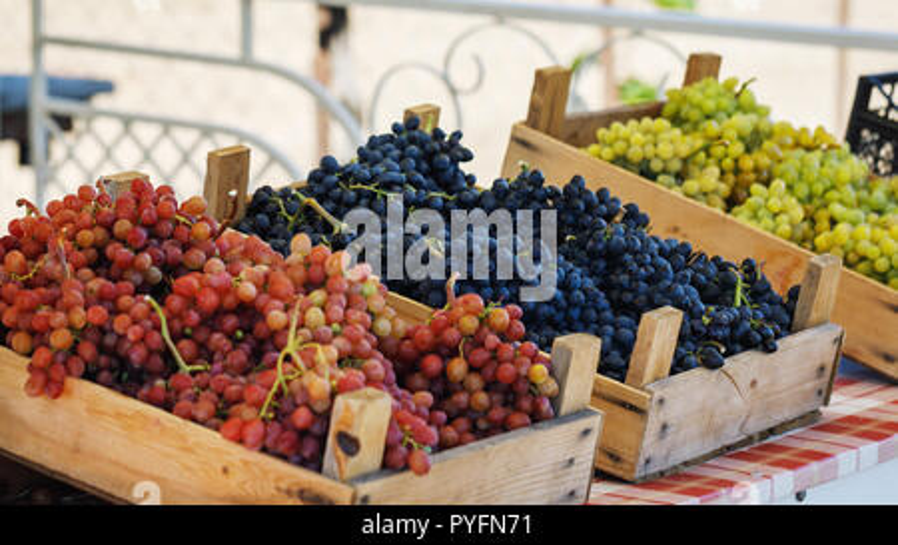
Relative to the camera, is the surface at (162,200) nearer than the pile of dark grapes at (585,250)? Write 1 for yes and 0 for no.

1

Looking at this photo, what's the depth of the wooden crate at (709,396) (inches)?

49.6 in

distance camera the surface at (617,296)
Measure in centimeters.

130.0 cm

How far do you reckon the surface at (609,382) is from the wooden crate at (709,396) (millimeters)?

84 mm

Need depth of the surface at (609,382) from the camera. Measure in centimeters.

122.4 cm

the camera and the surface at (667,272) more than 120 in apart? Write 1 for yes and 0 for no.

0

